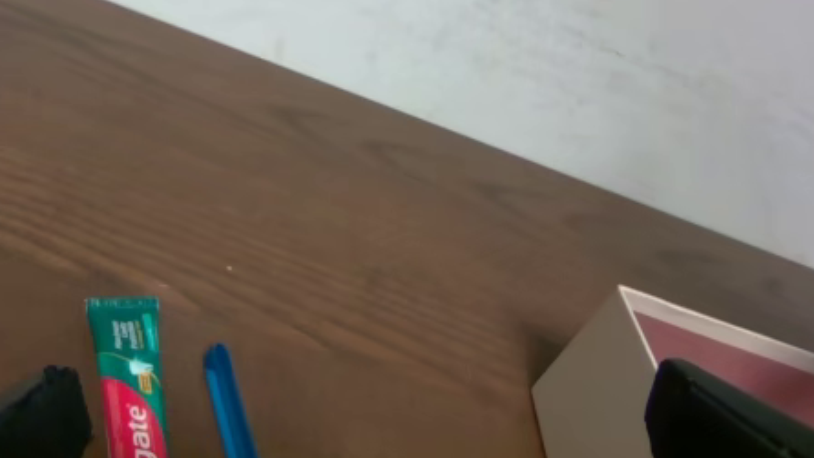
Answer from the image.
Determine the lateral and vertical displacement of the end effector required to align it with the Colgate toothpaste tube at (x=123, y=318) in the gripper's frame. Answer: left: 4.3 inches and down: 4.3 inches
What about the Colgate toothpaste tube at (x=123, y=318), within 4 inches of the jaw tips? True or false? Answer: false
